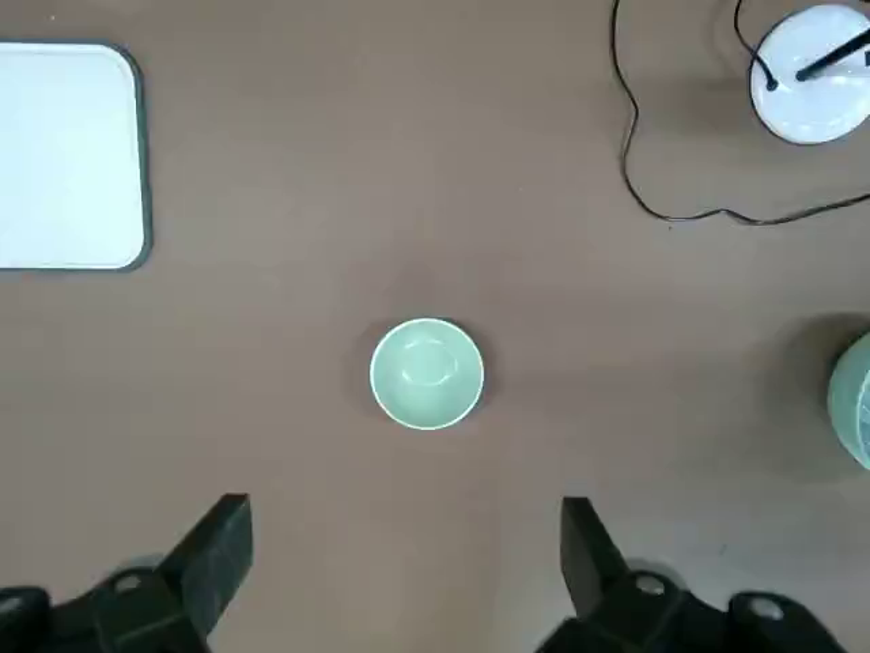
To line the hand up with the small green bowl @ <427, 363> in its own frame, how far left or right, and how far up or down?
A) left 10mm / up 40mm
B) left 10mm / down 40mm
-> B
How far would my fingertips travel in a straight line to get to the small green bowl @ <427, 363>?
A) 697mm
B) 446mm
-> B
